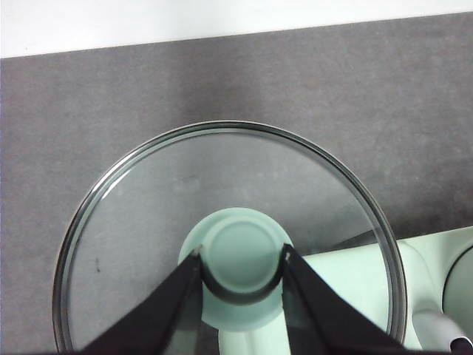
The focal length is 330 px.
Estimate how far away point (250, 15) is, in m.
0.45
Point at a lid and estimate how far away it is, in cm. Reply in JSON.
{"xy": [330, 207], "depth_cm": 37.2}
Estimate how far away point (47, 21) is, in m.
0.39
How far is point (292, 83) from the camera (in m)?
0.45
